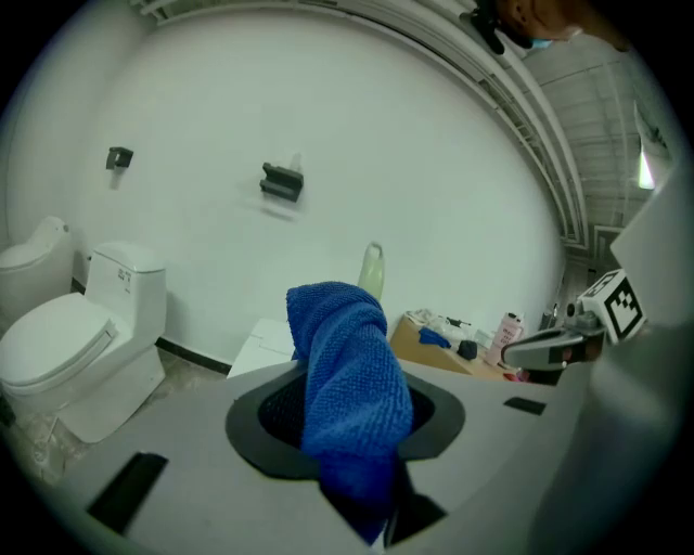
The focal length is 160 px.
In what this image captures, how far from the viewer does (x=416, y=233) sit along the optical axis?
30.62 inches

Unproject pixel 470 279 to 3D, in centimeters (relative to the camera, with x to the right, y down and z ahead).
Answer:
(82.8, 0.1, 92.4)

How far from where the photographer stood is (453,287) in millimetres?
906

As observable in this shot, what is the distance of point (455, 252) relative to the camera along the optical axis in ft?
2.79

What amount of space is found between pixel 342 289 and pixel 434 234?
0.89 metres

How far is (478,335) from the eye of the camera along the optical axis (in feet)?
2.84

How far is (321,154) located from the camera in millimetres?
606

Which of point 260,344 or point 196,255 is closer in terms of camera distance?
point 260,344

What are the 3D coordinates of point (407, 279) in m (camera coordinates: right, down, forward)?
(0.329, 0.001, 0.824)

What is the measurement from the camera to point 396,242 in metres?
0.77

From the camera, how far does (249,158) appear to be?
0.55 metres

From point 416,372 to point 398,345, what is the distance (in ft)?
2.75

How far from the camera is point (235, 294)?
26.34 inches

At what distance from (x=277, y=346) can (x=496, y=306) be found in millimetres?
1590

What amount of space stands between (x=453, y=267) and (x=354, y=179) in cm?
74.7

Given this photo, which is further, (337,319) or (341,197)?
(341,197)

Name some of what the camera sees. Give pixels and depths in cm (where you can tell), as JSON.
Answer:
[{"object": "brush handle", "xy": [372, 269]}, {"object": "cloth", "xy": [342, 347], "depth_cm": 7.5}]
